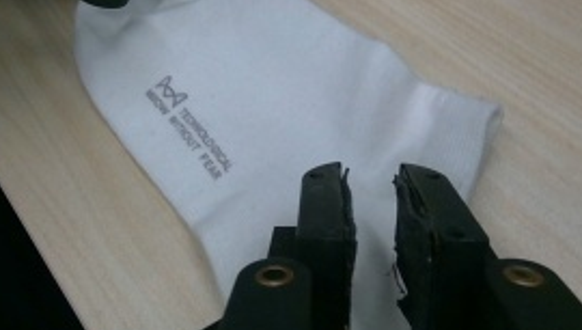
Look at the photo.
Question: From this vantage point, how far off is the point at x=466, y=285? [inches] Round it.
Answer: ~3 in

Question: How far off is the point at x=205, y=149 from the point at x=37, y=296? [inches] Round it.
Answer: ~5 in

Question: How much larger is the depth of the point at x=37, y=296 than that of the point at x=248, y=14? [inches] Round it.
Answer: ~2 in

